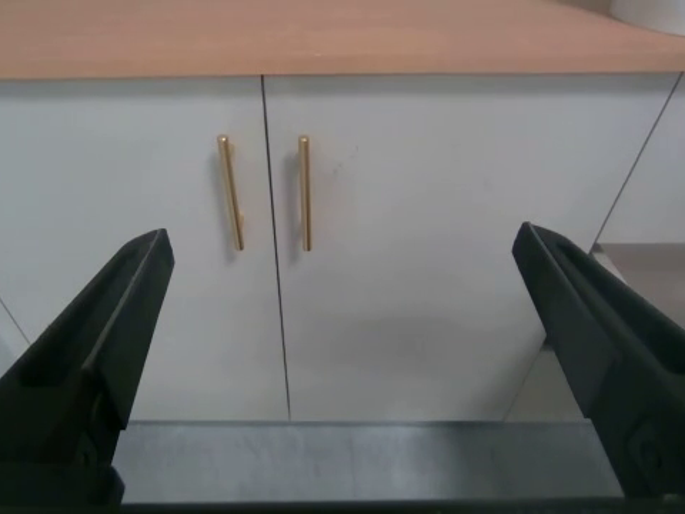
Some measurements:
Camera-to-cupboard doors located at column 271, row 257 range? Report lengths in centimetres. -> 53.3 centimetres
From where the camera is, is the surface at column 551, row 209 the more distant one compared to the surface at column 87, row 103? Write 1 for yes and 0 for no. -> 1
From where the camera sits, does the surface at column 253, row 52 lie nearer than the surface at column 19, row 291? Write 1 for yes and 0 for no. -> 1
